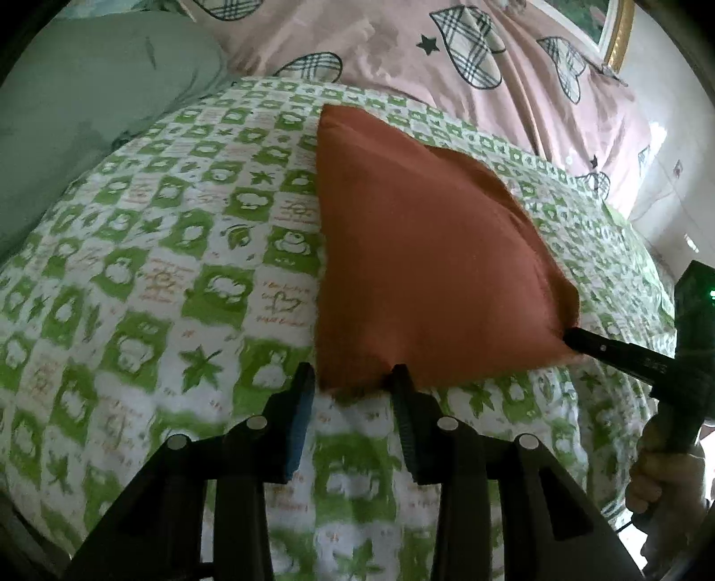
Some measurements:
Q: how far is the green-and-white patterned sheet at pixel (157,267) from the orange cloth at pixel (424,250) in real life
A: 17cm
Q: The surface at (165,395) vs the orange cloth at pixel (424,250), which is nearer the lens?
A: the surface at (165,395)
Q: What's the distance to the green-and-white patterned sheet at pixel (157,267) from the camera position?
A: 15cm
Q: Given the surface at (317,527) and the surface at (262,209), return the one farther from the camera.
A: the surface at (262,209)
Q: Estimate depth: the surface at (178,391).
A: 11cm
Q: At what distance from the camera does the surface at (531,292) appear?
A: 19cm
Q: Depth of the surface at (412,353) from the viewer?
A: 13cm
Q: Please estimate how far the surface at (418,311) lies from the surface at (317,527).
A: 12cm
